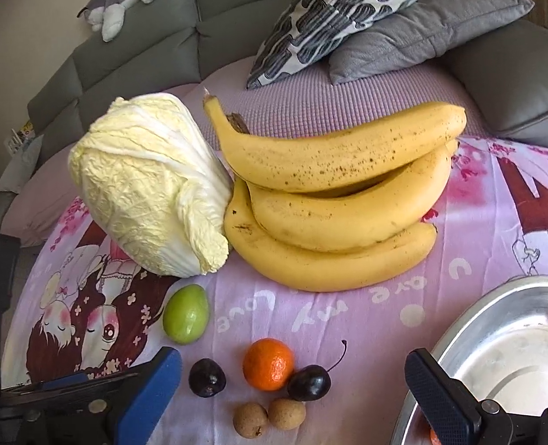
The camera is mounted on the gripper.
Please tell me the depth of the small orange tangerine seen at (268, 364) as seen from the camera.
A: 0.09 meters
B: 0.15 meters
Answer: B: 0.15 meters
Who's farther from the camera here, the point at (97, 162) or the point at (260, 275)?
A: the point at (97, 162)
B: the point at (260, 275)
Answer: B: the point at (260, 275)
What's the depth to the point at (501, 332)?
A: 0.13 meters
B: 0.06 meters
Answer: A: 0.13 meters
Find the distance between the point at (260, 275) and the small orange tangerine seen at (268, 364).
A: 0.16 meters
B: 0.12 meters
C: 0.08 meters
Answer: C: 0.08 meters
